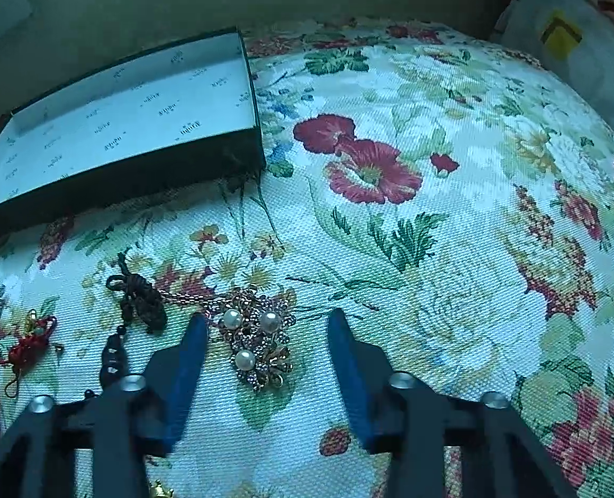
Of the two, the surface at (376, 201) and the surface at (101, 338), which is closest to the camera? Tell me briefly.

Going with the surface at (101, 338).

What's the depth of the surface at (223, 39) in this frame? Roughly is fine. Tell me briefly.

Depth: 30 centimeters.

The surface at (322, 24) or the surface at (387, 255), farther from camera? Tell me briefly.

The surface at (322, 24) is the more distant one.

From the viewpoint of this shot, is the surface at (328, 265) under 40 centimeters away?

yep

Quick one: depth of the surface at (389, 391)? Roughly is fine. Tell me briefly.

8 centimeters or so.

